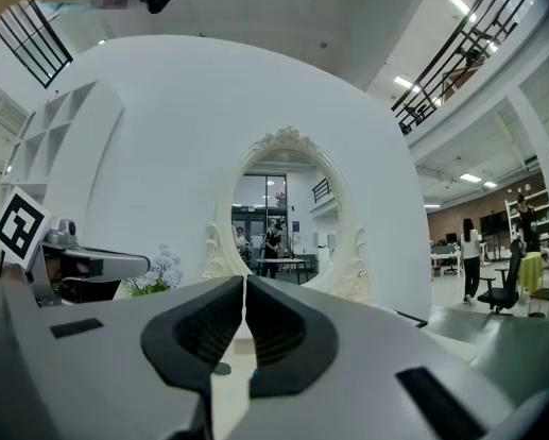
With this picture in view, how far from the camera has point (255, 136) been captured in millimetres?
675

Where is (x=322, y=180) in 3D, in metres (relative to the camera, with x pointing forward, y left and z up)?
(0.716, -0.221, 0.178)

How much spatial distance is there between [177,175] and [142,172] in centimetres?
18.5

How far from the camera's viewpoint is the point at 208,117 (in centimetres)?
65.3

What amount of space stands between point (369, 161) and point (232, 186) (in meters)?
0.713

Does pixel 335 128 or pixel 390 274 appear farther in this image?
pixel 335 128

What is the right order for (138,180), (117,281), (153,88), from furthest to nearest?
(153,88), (138,180), (117,281)

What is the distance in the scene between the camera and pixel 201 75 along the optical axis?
0.700m

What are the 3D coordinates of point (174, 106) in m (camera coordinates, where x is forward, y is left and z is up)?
(0.633, 0.528, 0.607)

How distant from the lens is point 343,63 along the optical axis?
2800mm

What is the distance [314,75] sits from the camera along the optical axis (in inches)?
34.24

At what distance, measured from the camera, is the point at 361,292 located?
60.2cm

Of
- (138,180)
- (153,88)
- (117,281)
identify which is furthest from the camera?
(153,88)

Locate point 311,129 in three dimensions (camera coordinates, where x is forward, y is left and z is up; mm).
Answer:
(740, -201, 455)

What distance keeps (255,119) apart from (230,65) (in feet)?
1.867

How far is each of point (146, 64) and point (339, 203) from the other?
1.699 metres

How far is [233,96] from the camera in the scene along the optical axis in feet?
2.303

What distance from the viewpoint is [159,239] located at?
0.531 meters

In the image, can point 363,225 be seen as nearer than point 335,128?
Yes

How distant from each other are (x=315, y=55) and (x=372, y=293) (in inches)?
189.94

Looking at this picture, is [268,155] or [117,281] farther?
[268,155]

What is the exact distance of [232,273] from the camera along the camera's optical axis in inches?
21.22

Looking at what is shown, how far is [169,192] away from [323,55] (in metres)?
4.755
